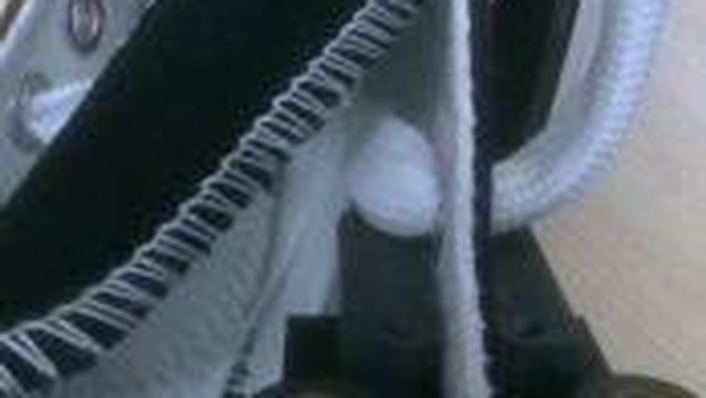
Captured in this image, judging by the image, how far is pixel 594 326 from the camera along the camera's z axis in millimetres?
180

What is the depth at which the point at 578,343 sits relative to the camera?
0.267 ft

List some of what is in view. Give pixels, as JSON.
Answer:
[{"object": "white lace", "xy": [618, 22]}, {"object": "tongue", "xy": [269, 58]}]

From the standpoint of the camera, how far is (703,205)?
0.581 ft

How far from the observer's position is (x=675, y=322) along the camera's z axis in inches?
7.02

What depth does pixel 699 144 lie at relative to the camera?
0.177 m
